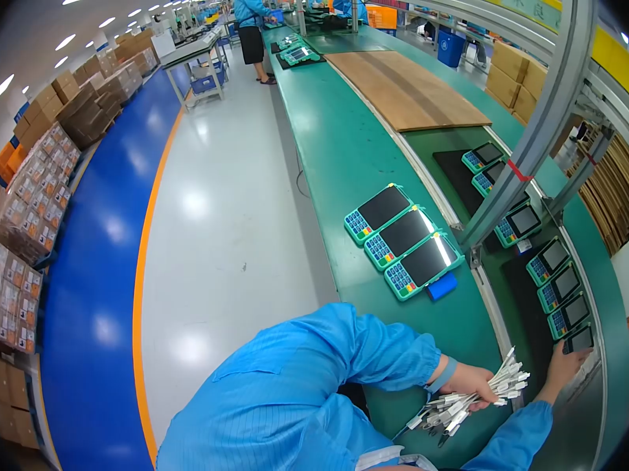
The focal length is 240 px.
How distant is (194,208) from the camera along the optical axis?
1.60 meters

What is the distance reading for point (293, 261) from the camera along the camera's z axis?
4.368 feet

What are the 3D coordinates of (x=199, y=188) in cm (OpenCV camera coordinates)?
(-87.7, -36.2, 168.0)

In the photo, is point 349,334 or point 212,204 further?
point 212,204

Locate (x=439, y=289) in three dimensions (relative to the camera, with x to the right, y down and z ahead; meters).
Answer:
(0.245, 0.107, 0.423)

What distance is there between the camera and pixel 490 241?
47.2cm

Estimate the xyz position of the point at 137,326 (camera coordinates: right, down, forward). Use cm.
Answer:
(-111.7, 57.9, 114.8)

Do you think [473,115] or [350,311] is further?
[473,115]

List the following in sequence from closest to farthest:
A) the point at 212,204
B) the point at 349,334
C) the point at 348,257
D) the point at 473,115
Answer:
the point at 349,334 → the point at 348,257 → the point at 473,115 → the point at 212,204

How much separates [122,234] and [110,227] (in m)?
0.21

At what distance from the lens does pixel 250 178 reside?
1668 millimetres

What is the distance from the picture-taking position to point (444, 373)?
0.32 m

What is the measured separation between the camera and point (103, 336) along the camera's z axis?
45.20 inches

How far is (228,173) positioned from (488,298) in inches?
69.50

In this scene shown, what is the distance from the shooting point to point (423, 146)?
664mm

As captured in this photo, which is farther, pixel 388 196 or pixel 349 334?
pixel 388 196

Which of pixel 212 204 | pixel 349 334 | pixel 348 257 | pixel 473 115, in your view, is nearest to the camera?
pixel 349 334

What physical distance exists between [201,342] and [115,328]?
0.77 m

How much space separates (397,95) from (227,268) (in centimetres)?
124.0

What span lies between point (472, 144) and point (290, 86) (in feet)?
2.64

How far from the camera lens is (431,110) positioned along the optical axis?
29.01 inches

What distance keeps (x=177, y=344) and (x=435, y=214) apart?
51.85 inches

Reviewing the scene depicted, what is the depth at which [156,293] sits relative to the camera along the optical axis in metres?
1.24
